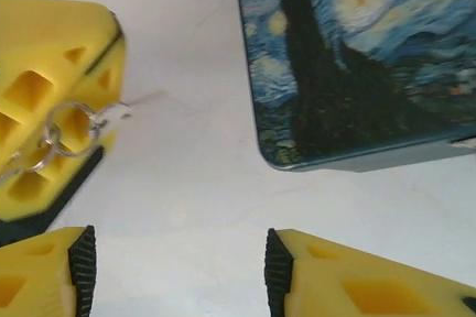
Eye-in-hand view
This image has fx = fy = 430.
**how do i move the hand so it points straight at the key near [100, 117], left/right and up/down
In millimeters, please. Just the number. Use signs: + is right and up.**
[-24, +9]

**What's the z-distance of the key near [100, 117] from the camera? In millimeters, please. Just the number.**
128

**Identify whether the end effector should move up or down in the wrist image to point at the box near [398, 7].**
up

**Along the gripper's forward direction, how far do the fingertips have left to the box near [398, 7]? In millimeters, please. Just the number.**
94

